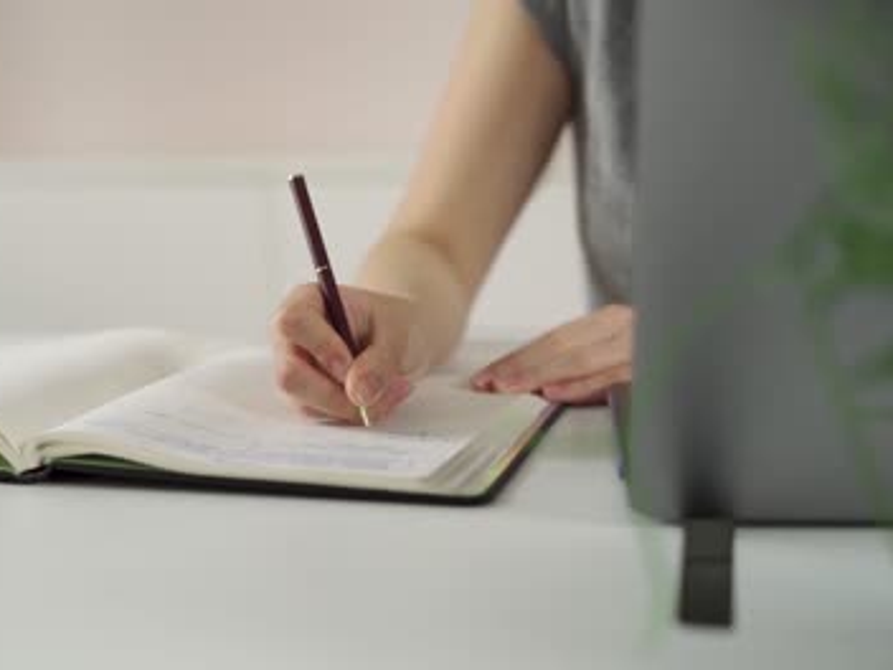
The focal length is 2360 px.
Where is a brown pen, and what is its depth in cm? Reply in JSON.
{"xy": [325, 272], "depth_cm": 116.4}
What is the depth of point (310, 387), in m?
1.11
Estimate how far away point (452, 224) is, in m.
1.48
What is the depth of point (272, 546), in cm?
94.2
